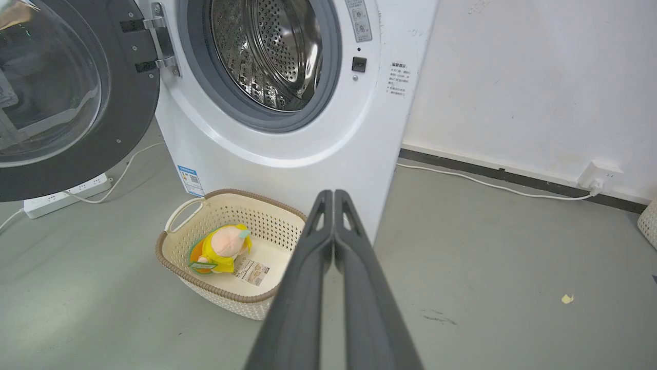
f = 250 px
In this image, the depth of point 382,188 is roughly 52.0 centimetres.
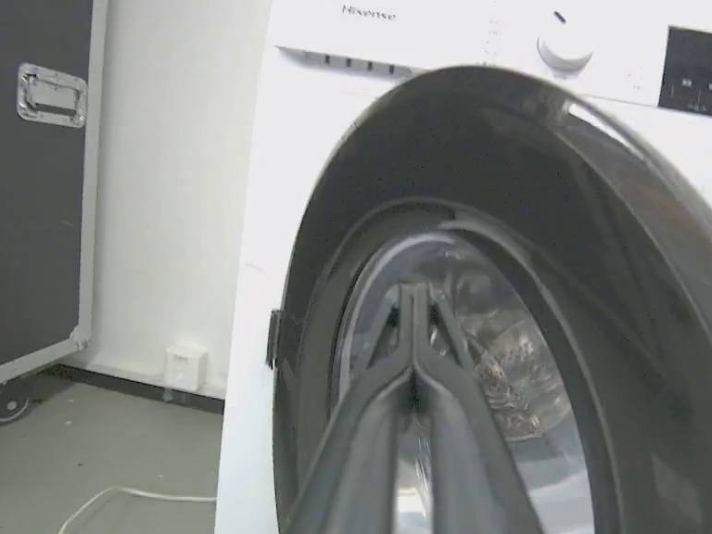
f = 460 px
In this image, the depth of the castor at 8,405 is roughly 113.0 centimetres.
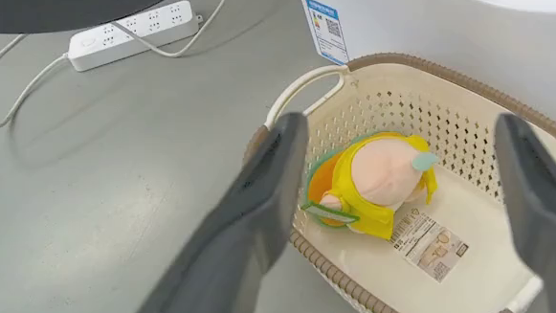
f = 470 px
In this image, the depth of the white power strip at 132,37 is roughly 96.7 centimetres.
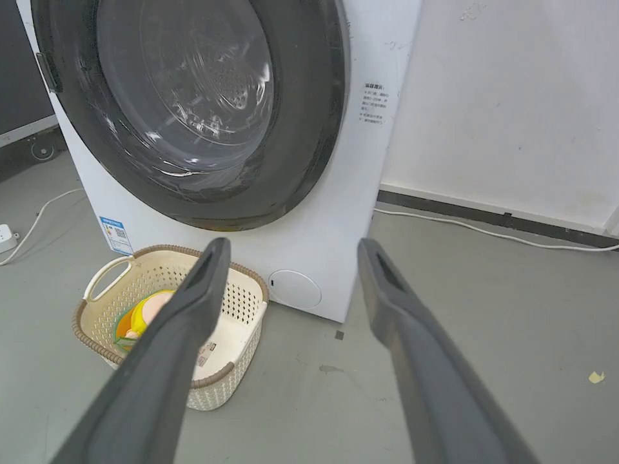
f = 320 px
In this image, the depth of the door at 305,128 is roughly 39.2 centimetres.
